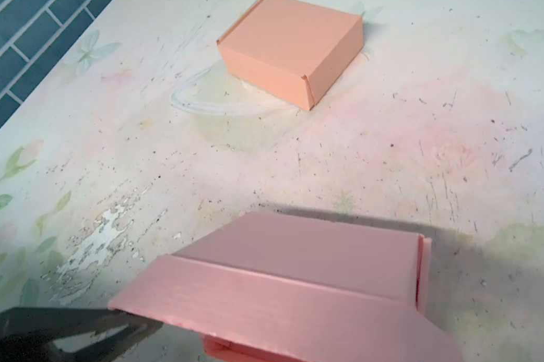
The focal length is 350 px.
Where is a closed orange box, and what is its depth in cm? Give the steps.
Position in the image: (291, 49)
Edge pixels: (267, 91), (310, 3)
Size in pixels = sqrt((310 - 267)^2 + (91 - 3)^2) = 98 px
Actual size ≈ 11.6 cm
Distance from the camera = focal length * actual size / size in pixels = 350 * 11.6 / 98 = 41.4 cm
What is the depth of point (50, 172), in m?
0.48
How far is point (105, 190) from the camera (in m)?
0.43
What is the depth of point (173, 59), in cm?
53.8
